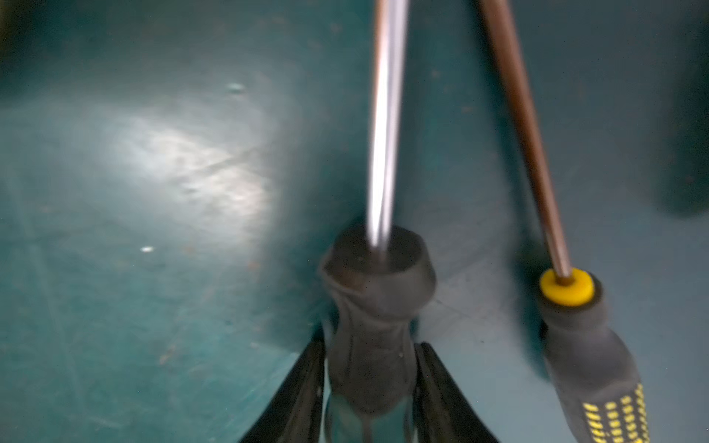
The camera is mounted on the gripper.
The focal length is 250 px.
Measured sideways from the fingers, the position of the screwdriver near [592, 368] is 0.08 metres to the right.
